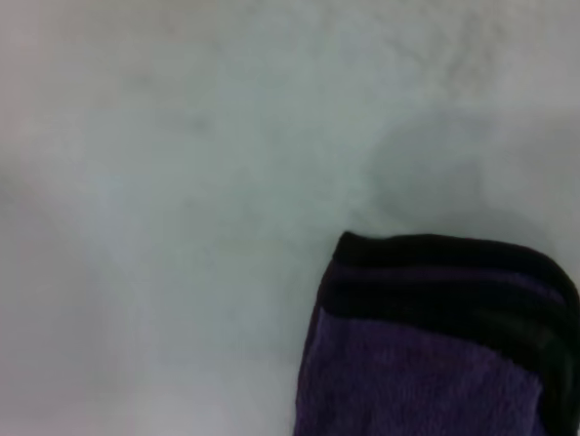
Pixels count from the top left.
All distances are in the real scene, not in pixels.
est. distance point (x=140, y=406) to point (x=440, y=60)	5 inches
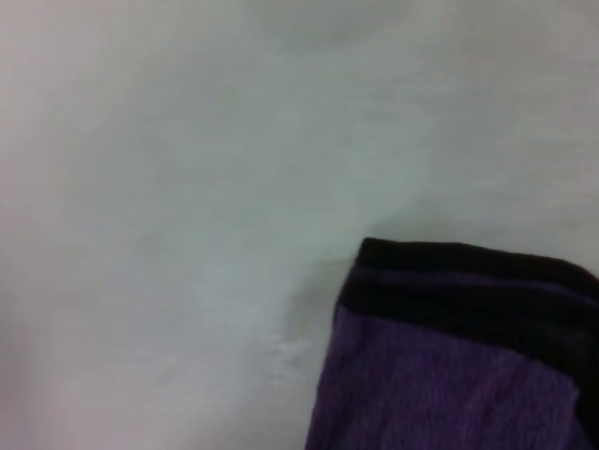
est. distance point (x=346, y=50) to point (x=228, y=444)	5 inches
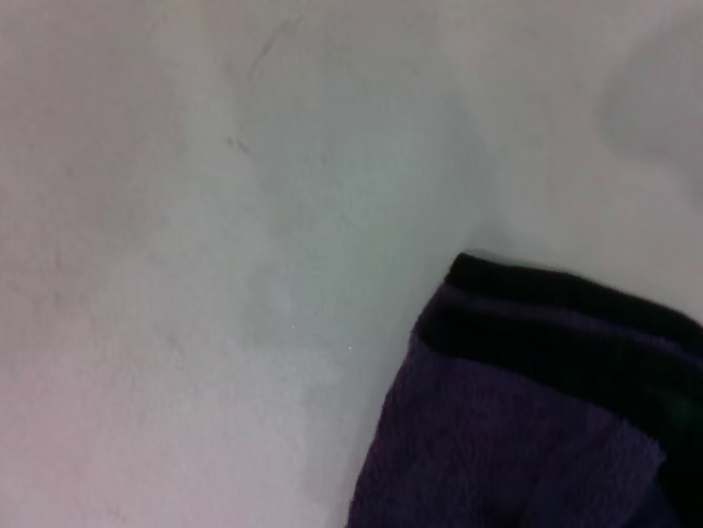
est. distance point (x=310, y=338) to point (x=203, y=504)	2 inches
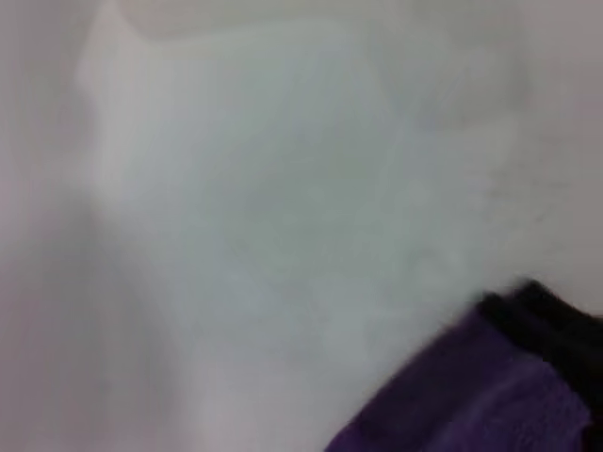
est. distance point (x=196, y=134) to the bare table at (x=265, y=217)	2 inches
